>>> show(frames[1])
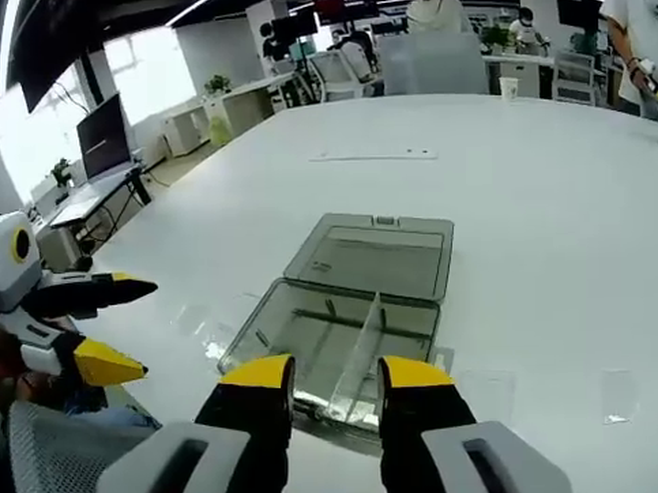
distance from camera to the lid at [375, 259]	32 centimetres
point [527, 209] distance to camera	34 centimetres
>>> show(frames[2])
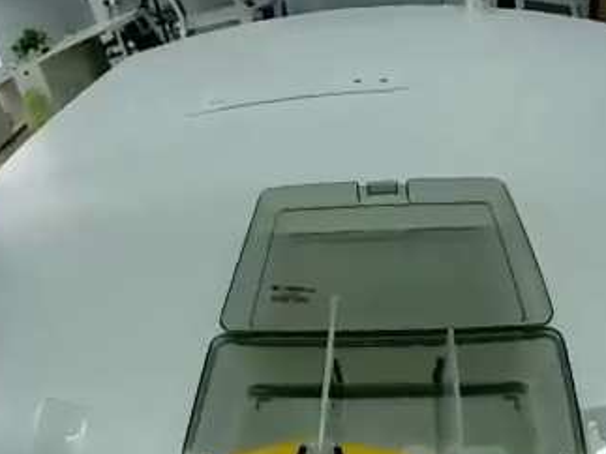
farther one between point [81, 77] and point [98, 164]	point [81, 77]
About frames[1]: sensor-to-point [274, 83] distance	351 centimetres
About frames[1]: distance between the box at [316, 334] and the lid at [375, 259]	10 centimetres
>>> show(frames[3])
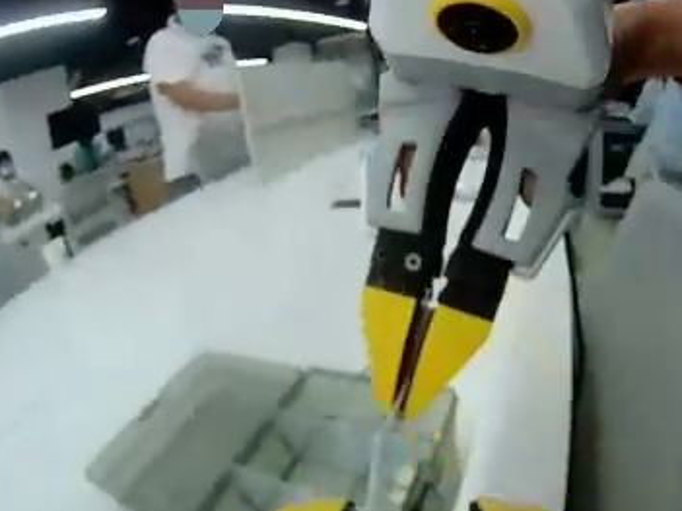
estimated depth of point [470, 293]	13 centimetres
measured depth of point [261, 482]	21 centimetres
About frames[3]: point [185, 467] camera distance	25 centimetres
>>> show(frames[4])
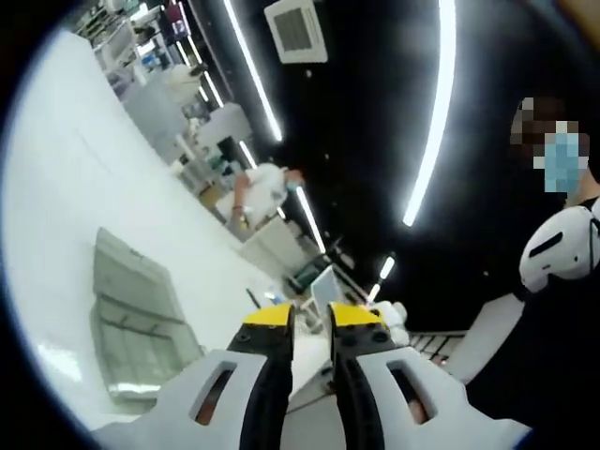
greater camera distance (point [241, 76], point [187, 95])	point [241, 76]
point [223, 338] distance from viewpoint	35 centimetres
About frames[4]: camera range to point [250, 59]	262 centimetres
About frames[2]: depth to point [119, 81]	84 centimetres
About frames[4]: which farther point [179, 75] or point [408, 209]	point [408, 209]
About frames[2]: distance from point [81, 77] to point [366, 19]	373 centimetres
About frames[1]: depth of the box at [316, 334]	28 centimetres
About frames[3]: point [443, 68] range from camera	12 centimetres
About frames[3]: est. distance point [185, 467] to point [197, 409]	7 centimetres
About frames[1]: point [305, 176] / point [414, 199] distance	25 centimetres
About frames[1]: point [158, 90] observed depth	379 centimetres
